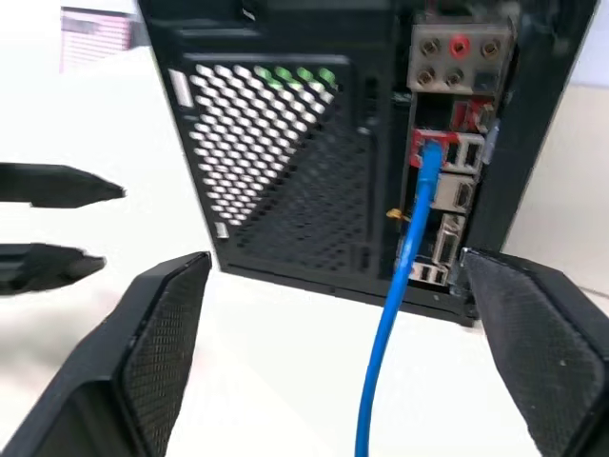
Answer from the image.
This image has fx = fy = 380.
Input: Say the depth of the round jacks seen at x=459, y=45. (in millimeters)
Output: 144 millimeters
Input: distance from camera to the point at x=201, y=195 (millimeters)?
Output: 248 millimeters
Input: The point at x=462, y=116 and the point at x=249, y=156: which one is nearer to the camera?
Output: the point at x=462, y=116
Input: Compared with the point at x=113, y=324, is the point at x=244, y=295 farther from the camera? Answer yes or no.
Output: yes
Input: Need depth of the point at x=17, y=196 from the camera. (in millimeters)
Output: 210 millimeters
